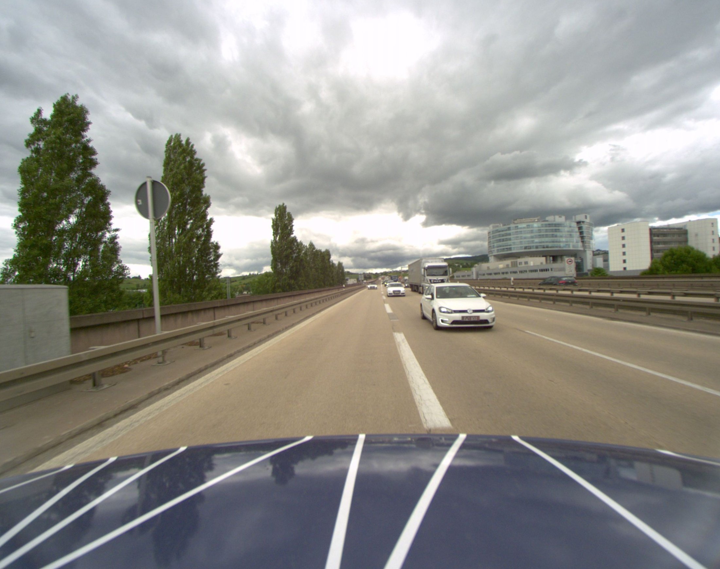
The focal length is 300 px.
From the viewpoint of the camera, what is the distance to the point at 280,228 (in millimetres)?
55386

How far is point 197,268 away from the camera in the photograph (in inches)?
989

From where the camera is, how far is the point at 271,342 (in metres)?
8.73

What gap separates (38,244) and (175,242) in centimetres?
1286

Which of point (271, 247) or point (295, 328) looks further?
point (271, 247)

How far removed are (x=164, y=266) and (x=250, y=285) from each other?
41.5 metres

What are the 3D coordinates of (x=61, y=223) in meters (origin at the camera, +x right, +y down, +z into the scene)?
(-14.12, -2.86, 14.29)

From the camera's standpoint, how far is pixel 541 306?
16.3 meters

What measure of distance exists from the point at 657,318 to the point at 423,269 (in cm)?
2180

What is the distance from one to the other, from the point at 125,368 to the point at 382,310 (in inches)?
571

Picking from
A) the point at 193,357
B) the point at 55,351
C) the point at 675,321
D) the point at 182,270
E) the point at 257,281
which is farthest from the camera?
the point at 257,281

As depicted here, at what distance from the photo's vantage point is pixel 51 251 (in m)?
14.3

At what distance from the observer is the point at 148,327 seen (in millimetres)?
6744

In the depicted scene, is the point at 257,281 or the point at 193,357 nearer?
the point at 193,357

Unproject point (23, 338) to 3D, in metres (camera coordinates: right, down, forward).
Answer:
(-4.34, 0.69, 3.90)

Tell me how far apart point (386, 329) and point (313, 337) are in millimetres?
2984

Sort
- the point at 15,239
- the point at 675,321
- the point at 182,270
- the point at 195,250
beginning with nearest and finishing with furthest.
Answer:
the point at 675,321
the point at 15,239
the point at 182,270
the point at 195,250

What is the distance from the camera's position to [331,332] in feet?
33.4

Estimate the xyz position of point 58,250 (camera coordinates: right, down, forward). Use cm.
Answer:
(-1439, -159, 1443)

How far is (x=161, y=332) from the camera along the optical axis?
718cm

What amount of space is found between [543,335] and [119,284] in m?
21.6

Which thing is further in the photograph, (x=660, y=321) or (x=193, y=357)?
(x=660, y=321)

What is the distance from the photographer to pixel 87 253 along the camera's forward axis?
1561cm
